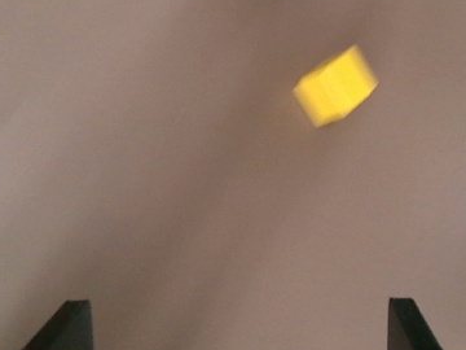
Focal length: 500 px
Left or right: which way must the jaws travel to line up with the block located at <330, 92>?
right
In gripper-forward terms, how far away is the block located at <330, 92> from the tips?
33.2 cm
